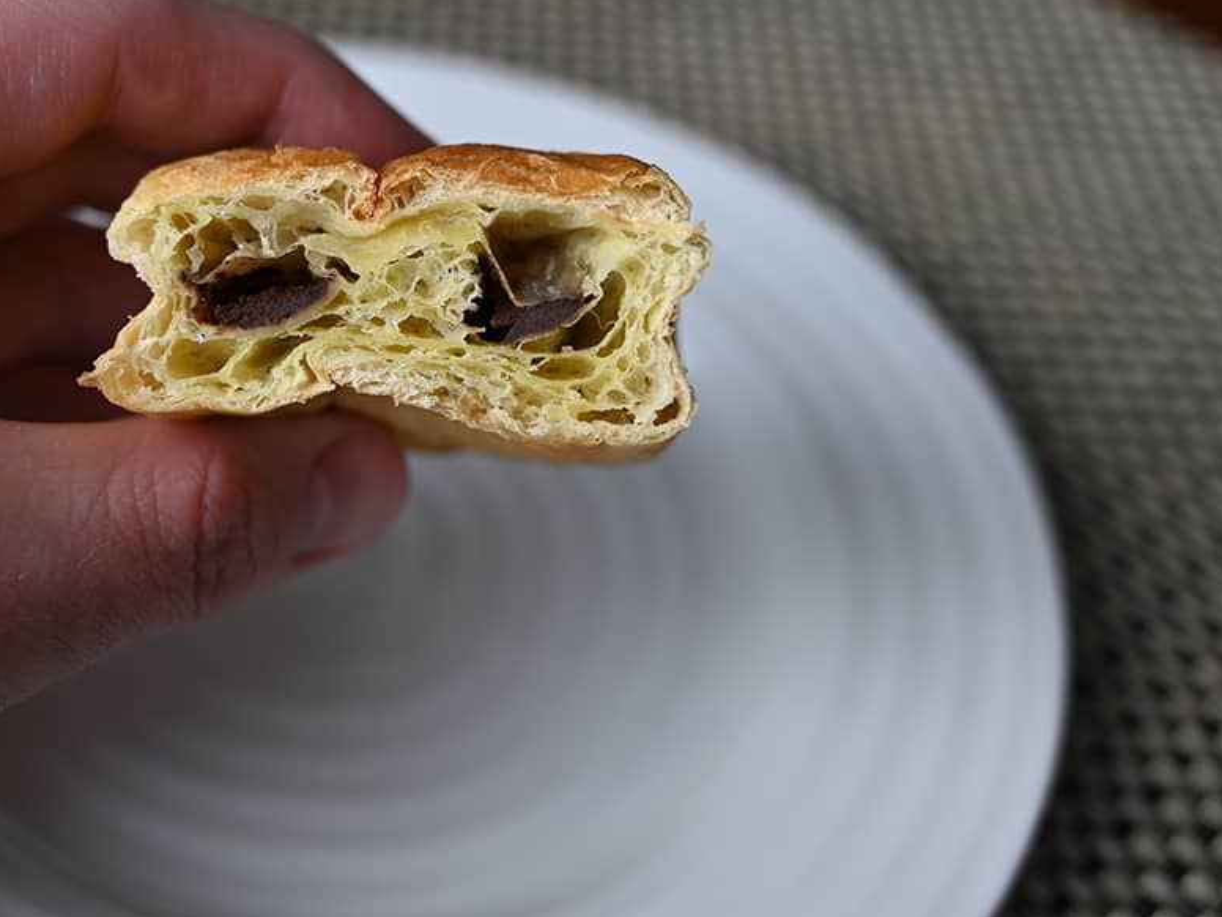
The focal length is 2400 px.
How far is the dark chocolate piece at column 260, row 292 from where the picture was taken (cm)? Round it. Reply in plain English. The distance between the lens and the dark chocolate piece at column 260, row 292 is 31 cm.
